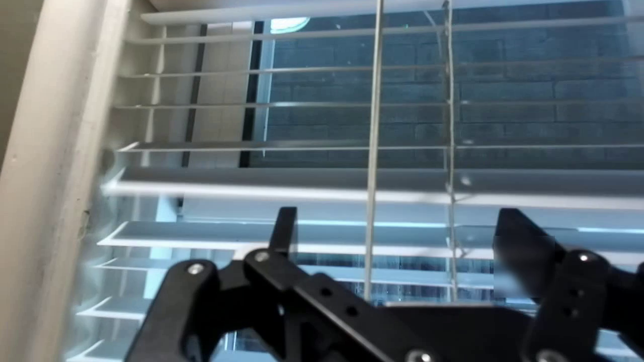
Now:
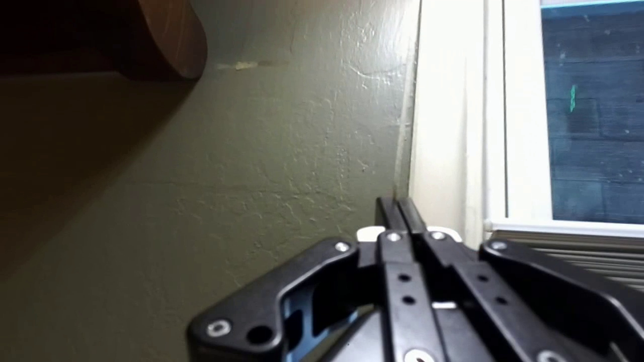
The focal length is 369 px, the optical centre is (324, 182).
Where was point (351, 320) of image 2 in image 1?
on the gripper
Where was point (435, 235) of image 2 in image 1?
on the gripper
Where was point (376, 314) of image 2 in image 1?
on the gripper
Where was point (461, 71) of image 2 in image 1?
out of view
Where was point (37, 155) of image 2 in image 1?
out of view
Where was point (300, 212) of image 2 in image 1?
out of view
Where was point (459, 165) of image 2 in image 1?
[78, 63]
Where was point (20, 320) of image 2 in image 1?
out of view
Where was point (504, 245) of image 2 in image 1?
on the gripper
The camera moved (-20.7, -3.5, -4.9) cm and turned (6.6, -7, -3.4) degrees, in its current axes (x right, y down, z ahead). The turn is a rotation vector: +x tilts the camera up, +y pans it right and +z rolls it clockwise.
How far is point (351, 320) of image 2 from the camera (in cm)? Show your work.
Same point in image 1: it moves with the camera, so can't triangulate
Estimated depth ≈ 12.2 cm
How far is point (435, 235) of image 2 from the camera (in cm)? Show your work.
Same point in image 1: it moves with the camera, so can't triangulate
Estimated depth ≈ 12.8 cm
